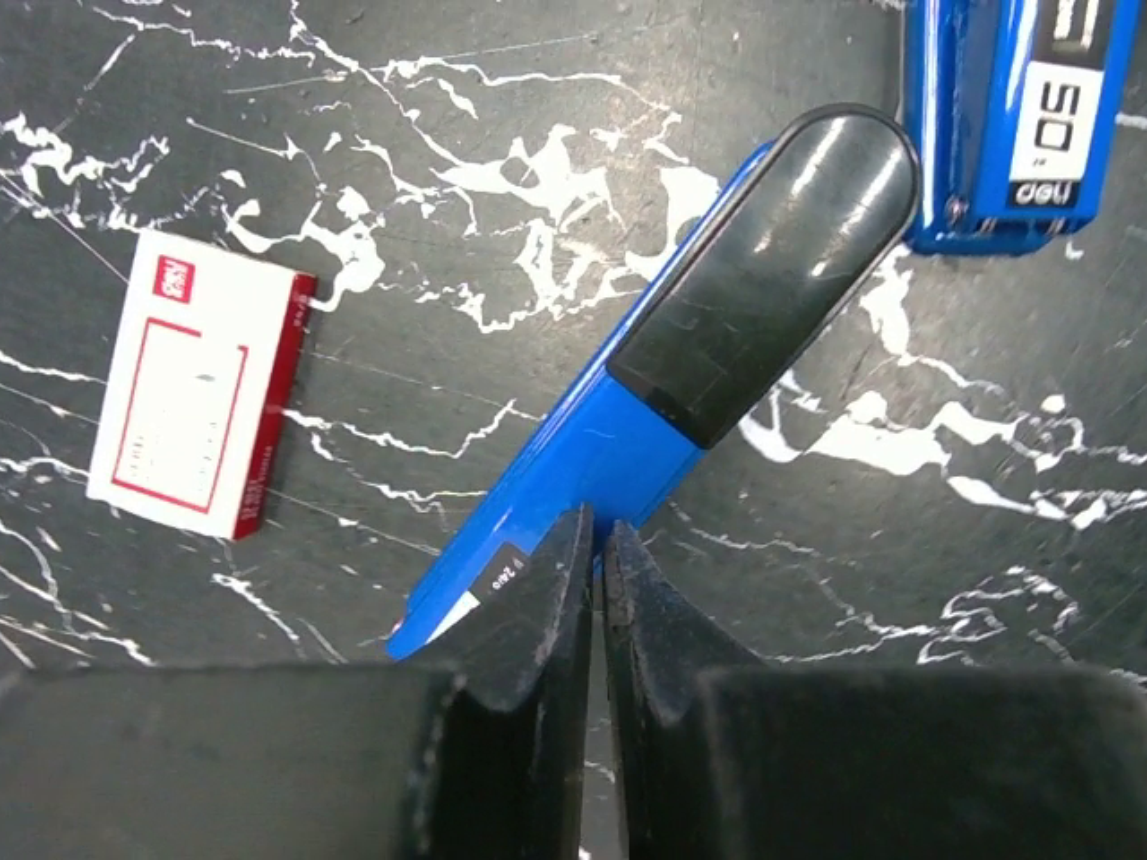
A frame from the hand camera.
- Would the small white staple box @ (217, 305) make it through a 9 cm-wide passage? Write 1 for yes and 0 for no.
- 1
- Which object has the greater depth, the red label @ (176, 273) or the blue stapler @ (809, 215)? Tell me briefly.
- Probably the red label.
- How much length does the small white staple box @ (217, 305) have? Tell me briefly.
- 6.8 cm, roughly.
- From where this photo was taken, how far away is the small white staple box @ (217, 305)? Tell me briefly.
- About 18.2 cm.
